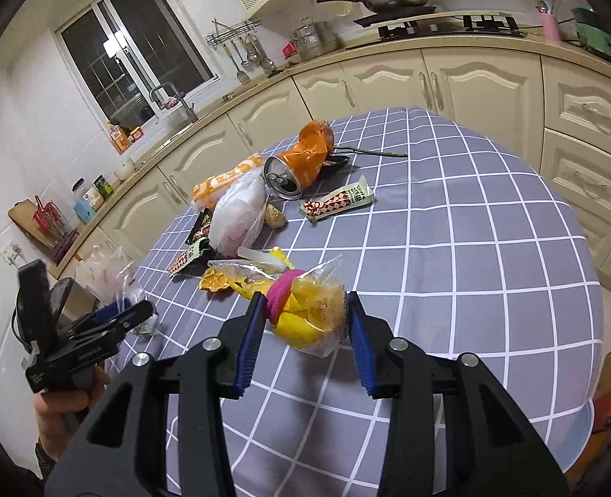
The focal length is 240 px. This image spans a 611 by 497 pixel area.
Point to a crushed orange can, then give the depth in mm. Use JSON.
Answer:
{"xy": [304, 160], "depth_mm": 234}

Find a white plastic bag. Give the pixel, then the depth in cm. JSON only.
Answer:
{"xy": [238, 219], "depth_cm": 22.0}

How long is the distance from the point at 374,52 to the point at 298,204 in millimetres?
838

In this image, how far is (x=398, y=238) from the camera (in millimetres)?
174

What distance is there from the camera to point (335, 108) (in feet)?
3.603

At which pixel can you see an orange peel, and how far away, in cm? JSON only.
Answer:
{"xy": [215, 282], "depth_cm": 21.7}

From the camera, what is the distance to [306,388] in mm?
130

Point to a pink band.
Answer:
[279,296]

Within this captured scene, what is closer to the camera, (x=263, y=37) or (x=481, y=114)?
(x=481, y=114)

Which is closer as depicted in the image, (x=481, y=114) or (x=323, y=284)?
(x=323, y=284)

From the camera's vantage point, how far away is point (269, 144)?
1245mm

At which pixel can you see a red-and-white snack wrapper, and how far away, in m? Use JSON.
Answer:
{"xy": [338, 198], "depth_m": 0.222}

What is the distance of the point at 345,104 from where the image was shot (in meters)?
1.017

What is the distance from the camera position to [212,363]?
73mm

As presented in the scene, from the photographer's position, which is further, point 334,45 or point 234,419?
point 334,45

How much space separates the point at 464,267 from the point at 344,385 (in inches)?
4.06

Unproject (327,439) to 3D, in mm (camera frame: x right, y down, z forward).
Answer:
(12, 104, 103)

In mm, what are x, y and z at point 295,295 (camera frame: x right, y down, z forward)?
(-5, 22, 112)

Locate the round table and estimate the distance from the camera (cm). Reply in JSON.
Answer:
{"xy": [462, 271], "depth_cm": 13.2}

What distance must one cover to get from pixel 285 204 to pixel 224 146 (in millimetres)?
1040

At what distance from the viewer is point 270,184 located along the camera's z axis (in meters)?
0.267

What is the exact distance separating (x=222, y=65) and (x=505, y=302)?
199.6cm

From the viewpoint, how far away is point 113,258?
91.4 cm
